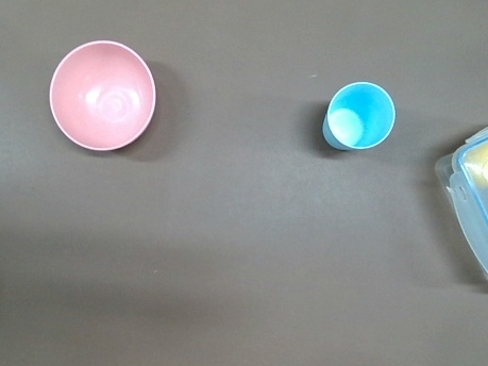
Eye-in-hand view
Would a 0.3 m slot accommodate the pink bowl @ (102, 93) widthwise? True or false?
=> True.
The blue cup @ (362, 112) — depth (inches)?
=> It's about 20.9 in away.
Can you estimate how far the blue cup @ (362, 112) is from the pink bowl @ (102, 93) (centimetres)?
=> It comes to 34.3 cm.
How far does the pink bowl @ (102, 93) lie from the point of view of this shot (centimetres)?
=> It's about 54.8 cm away.
